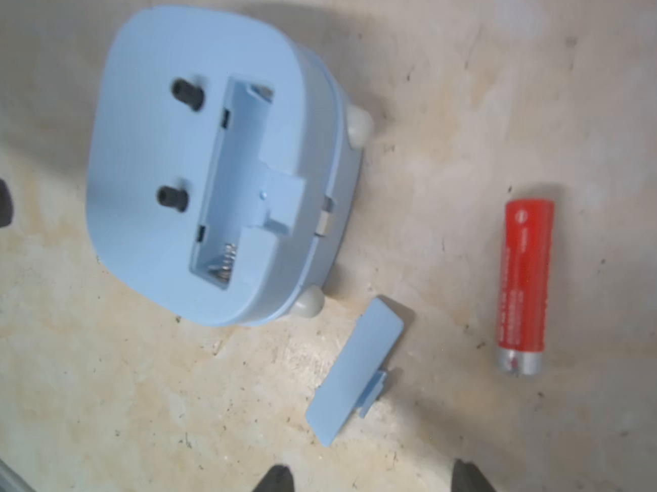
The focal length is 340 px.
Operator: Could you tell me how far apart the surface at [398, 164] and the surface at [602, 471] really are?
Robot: Approximately 11.1 centimetres.
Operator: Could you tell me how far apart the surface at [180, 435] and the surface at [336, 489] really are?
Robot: Approximately 8.8 centimetres.
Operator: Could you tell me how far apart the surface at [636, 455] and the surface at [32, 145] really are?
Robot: Approximately 32.0 centimetres.
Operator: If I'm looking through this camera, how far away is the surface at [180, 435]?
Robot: About 17.5 centimetres from the camera.
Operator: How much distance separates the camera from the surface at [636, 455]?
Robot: The surface at [636, 455] sits about 8.3 centimetres away.
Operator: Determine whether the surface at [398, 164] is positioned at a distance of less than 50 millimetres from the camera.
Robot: No.
